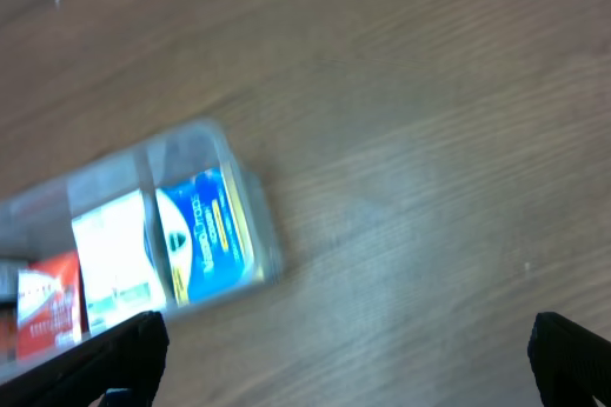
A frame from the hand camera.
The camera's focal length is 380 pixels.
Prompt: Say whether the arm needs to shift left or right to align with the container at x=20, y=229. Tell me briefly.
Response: My answer: left.

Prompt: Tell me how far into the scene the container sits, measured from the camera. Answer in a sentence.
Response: The depth is 35.5 centimetres.

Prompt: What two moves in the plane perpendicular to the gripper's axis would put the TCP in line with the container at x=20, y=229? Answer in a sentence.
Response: The gripper should go 30.5 centimetres to the left and 10.8 centimetres down.

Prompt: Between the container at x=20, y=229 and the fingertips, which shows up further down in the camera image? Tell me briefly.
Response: The fingertips are further down in the camera image.

